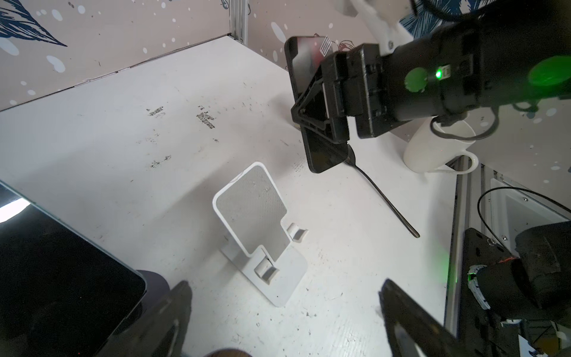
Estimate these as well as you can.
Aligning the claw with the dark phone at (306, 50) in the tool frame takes 26 mm right and 103 mm up.
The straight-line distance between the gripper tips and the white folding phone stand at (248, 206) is 107 mm.
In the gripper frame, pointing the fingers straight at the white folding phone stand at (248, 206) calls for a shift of 34 mm left and 26 mm down.
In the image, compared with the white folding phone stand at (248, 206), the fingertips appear lower.
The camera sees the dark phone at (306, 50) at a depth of 230 mm.
